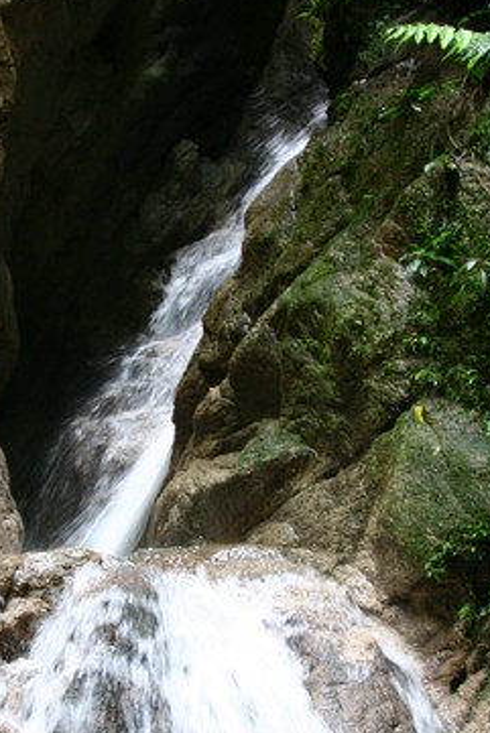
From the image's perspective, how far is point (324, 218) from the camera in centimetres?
768

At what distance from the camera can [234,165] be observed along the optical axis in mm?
13967

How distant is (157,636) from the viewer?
5.17 m

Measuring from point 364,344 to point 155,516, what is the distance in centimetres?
225

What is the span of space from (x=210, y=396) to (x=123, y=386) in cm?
375

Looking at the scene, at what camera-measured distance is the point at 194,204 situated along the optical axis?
44.1 ft

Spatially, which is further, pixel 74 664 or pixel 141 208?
pixel 141 208

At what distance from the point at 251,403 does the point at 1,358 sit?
4.06 metres

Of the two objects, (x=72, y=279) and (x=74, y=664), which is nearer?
(x=74, y=664)

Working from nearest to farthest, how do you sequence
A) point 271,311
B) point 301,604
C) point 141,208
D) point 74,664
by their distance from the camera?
point 74,664, point 301,604, point 271,311, point 141,208

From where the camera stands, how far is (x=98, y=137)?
1232 cm

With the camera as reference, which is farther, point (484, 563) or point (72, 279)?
point (72, 279)

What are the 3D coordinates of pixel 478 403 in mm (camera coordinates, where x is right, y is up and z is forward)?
(1430, -242, 6142)

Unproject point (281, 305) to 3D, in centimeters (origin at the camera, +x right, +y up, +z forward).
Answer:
(26, 44, 740)

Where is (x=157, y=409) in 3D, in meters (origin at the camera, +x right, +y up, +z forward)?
(-0.95, -0.47, 10.48)

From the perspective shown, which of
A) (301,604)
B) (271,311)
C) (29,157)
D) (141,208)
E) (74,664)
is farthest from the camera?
(141,208)

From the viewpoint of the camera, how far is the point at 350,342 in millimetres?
6828

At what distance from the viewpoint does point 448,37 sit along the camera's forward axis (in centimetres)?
580

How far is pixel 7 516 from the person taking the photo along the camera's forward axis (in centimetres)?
752

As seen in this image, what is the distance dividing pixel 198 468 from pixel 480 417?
2282 millimetres

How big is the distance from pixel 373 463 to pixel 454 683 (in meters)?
1.55

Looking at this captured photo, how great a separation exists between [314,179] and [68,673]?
4.62 metres

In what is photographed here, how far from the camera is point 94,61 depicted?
39.6 feet
